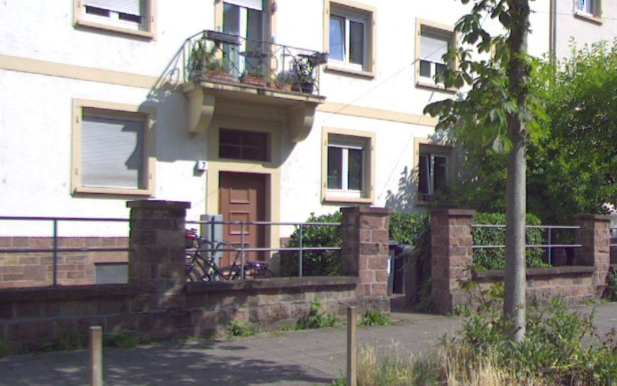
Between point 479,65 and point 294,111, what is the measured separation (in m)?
10.6

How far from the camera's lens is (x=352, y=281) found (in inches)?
385

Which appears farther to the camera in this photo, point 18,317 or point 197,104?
point 197,104

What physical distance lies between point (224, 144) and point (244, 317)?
32.2 feet

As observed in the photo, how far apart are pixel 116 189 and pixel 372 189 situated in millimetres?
5951

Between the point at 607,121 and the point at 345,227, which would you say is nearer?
the point at 345,227

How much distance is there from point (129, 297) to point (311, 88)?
900 cm

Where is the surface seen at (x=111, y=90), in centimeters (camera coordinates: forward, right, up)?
(1454, -363, 185)

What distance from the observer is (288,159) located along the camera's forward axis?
16.4 m

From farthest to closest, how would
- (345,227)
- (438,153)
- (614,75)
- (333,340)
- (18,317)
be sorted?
(438,153)
(614,75)
(345,227)
(333,340)
(18,317)

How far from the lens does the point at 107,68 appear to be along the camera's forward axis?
47.6ft

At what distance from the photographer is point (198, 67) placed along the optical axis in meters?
14.8

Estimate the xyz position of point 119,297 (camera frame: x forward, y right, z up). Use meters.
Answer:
(8.35, -2.04, -1.12)

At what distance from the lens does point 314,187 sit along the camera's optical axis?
655 inches

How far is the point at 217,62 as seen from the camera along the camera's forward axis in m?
14.8

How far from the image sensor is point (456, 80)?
595 centimetres

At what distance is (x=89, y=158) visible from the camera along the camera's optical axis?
14.5 metres

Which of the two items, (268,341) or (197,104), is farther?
(197,104)

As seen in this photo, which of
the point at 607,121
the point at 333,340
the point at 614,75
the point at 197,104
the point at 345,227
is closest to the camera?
the point at 333,340

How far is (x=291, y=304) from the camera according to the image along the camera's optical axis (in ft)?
30.6

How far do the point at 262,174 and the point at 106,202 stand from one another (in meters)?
3.36

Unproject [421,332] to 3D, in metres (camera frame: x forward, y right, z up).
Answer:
(9.23, 1.48, -1.76)

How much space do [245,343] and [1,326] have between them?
2.44 meters
